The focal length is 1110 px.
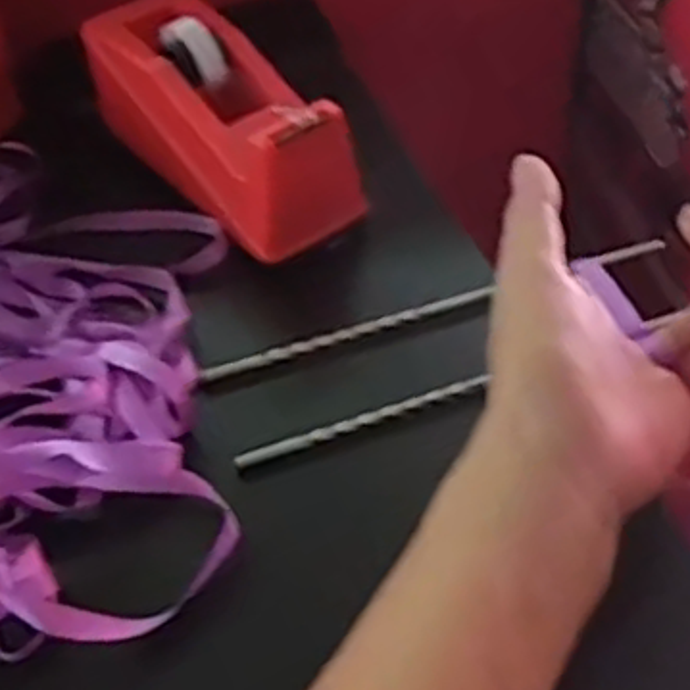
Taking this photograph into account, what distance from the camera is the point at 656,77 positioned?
70.5 cm

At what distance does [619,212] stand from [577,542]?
20.52 inches

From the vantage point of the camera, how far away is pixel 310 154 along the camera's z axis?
49.5 centimetres

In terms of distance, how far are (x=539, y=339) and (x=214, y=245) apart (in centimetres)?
22.6

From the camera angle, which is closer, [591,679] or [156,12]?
[591,679]

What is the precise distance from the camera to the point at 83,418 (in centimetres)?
44.2

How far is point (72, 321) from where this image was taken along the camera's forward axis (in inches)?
19.15

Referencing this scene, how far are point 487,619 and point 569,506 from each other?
45 mm

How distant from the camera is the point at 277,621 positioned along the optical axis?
0.402 m

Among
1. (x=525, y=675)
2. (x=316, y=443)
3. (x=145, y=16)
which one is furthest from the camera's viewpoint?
(x=145, y=16)

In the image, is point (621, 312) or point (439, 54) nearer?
point (621, 312)

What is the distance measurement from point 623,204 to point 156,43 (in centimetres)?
39.3

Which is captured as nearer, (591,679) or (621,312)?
(591,679)

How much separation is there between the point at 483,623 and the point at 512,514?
0.034m

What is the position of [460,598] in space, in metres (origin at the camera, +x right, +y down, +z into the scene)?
(0.033, 0.073, 0.317)

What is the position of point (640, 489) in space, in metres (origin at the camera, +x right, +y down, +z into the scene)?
(0.095, 0.046, 0.352)

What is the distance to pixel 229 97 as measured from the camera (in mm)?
532

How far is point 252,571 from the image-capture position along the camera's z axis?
405 mm

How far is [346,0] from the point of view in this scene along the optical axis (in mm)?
828

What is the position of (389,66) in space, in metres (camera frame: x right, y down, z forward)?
(0.034, -0.214, 0.855)

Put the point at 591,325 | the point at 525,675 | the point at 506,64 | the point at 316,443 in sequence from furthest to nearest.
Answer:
the point at 506,64 → the point at 316,443 → the point at 591,325 → the point at 525,675

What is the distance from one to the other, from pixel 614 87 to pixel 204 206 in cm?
37.7

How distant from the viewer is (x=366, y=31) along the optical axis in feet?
2.756
